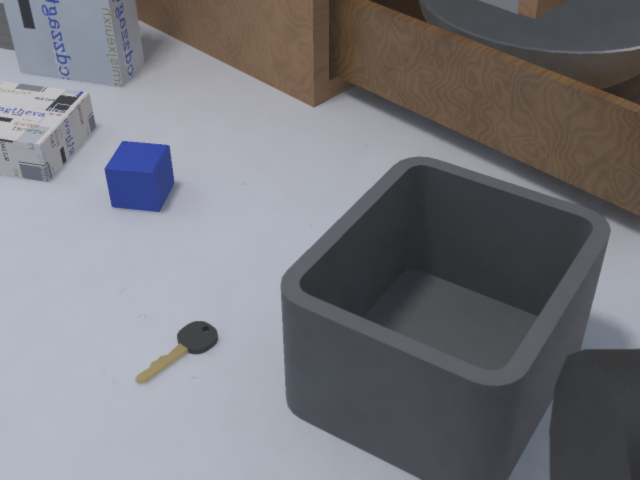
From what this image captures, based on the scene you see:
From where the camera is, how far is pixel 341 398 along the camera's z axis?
1.244 ft

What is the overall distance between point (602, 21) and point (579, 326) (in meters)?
0.335

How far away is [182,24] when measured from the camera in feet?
2.292

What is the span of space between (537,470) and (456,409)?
2.69 inches

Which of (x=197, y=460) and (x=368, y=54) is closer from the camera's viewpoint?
(x=197, y=460)

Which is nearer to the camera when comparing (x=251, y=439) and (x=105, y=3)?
(x=251, y=439)

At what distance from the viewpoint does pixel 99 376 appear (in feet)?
1.402

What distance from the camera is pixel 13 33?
25.55 inches

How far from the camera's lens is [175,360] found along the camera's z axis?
0.434 metres

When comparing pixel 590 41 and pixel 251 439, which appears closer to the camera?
pixel 251 439

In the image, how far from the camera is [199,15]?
67.6cm

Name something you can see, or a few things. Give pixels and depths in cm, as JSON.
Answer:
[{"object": "key", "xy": [187, 343], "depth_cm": 43.9}, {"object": "bin", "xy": [447, 295], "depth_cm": 46.7}]

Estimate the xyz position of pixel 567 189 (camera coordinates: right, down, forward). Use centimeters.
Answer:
(15.4, -3.1, 54.6)

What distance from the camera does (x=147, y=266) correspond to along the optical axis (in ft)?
1.613

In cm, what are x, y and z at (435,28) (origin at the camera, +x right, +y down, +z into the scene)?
(7.3, -13.3, 55.2)

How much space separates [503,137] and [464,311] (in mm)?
140

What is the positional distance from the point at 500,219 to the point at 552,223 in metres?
0.027

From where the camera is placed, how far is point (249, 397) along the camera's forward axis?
16.39 inches
